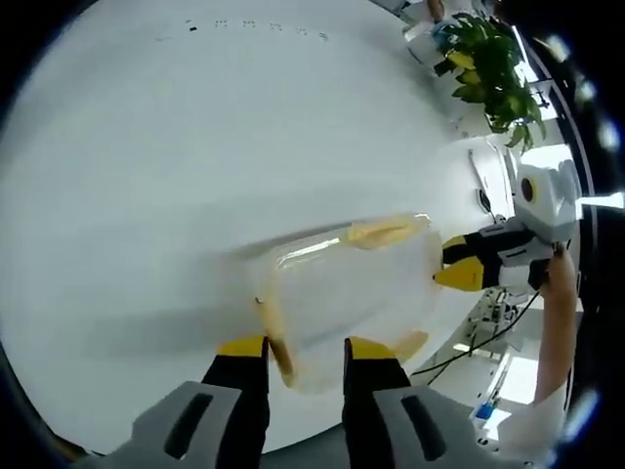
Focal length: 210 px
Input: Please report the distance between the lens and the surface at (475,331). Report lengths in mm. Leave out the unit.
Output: 2179
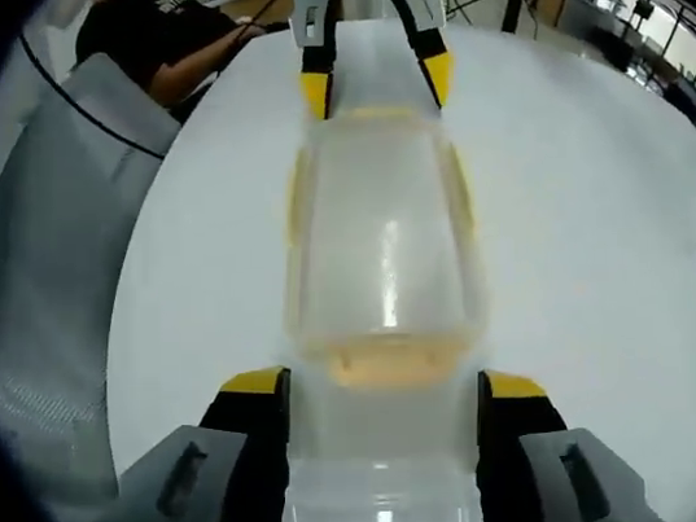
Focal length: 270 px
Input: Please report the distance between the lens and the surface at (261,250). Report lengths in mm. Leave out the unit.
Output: 172
